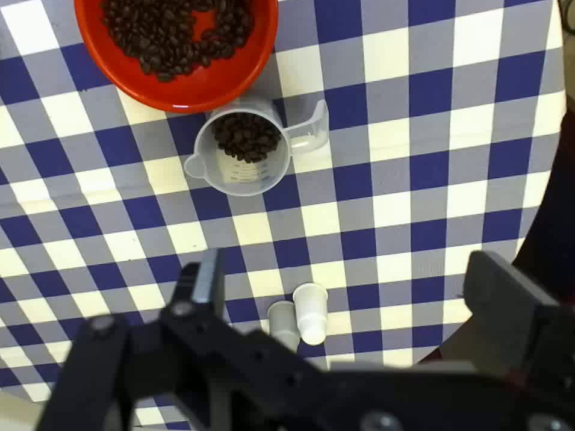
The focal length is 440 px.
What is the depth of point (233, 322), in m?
0.629
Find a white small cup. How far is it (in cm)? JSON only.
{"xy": [309, 296], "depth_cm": 56.4}
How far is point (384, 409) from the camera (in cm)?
8.3
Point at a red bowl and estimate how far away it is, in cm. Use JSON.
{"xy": [199, 91], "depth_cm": 41.4}
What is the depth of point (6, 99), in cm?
46.1
